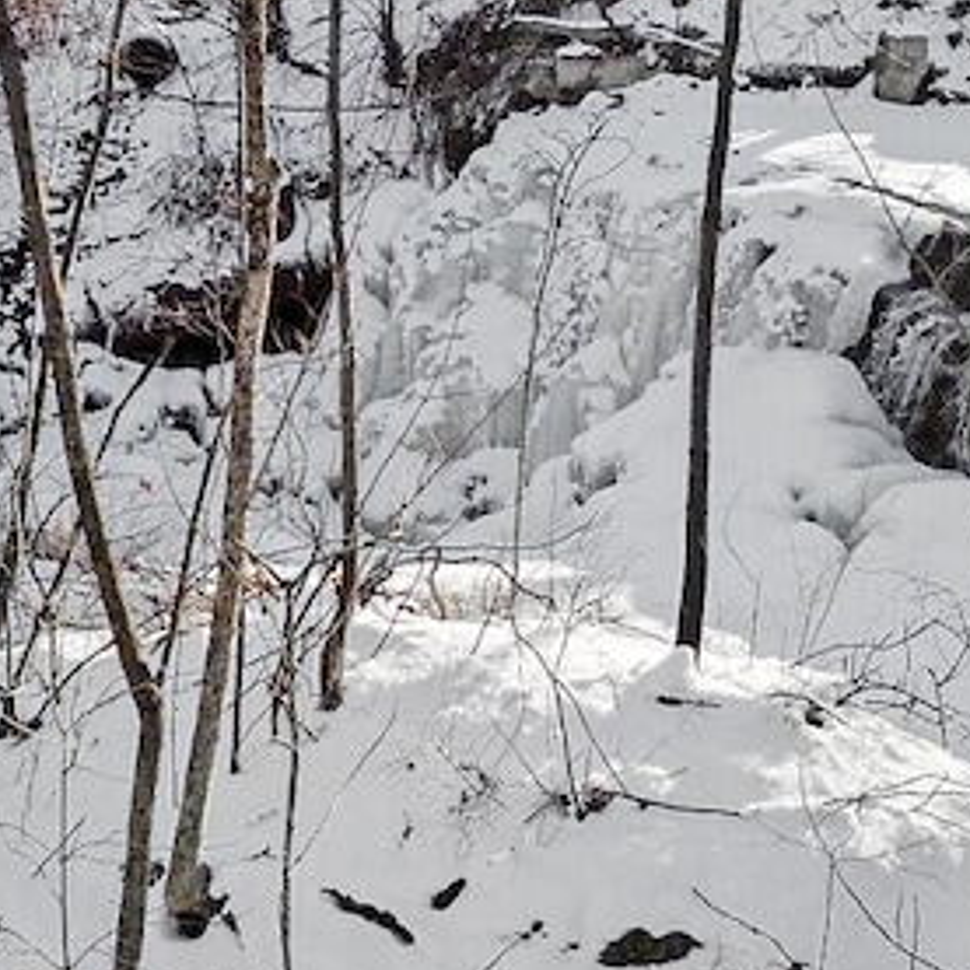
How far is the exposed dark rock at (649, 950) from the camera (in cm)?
306.7
